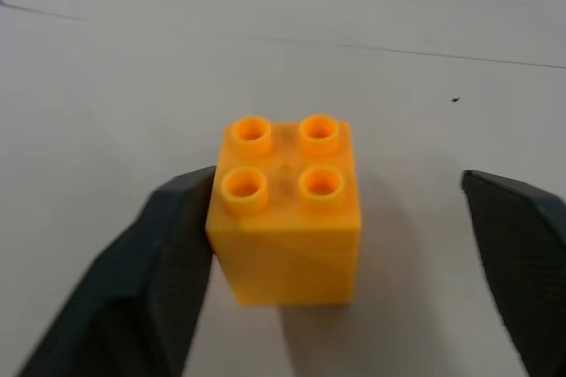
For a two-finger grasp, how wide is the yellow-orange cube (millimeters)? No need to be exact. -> about 31 mm
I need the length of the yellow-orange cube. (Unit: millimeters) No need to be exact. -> about 46 mm
